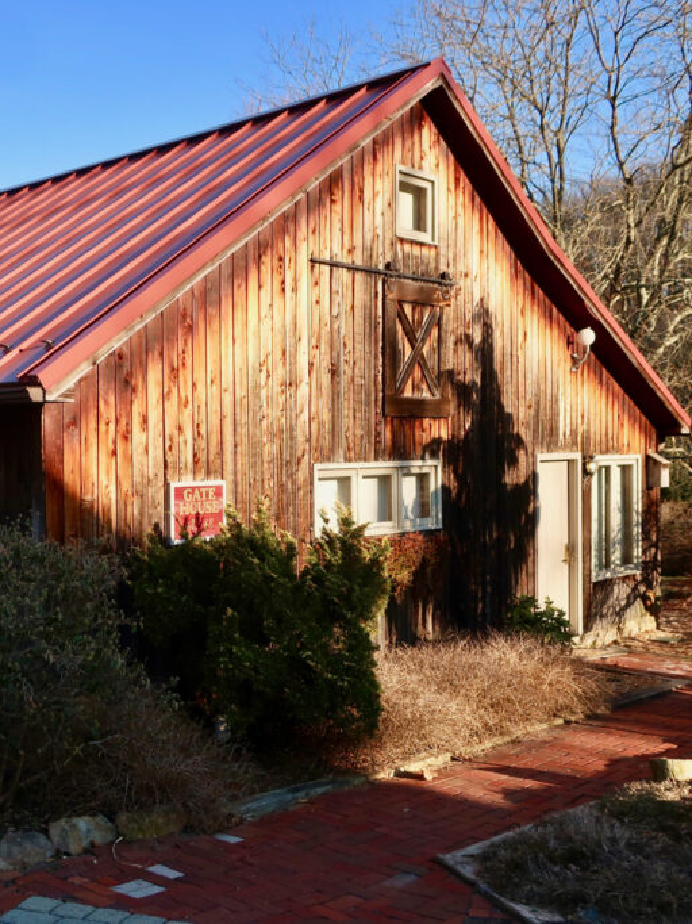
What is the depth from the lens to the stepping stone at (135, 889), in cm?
567.2
